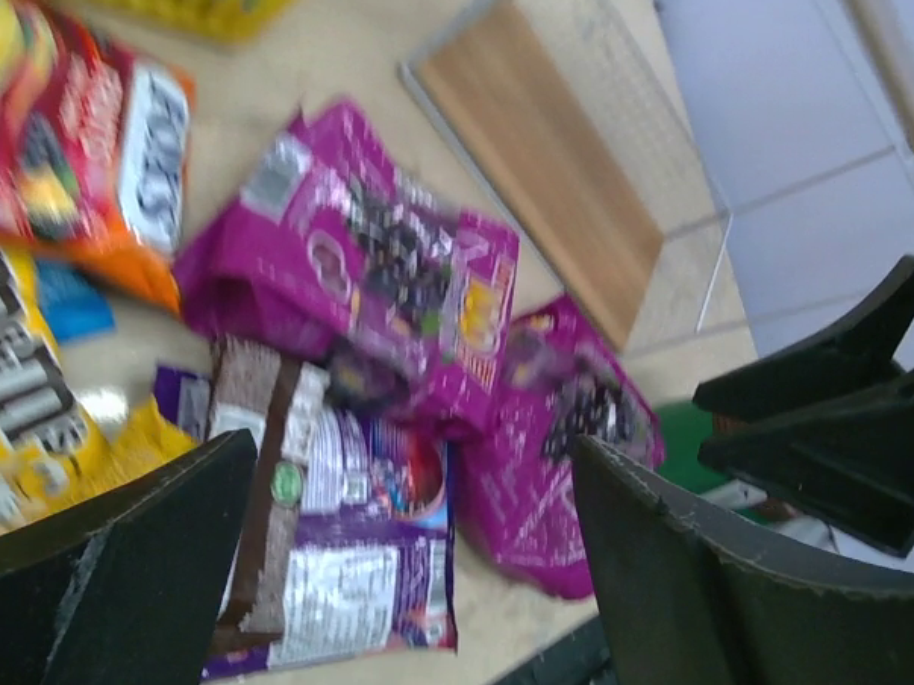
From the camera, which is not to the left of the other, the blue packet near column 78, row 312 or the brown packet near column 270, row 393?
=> the brown packet
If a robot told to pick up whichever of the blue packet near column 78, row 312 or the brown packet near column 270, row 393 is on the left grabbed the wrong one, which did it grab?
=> the brown packet
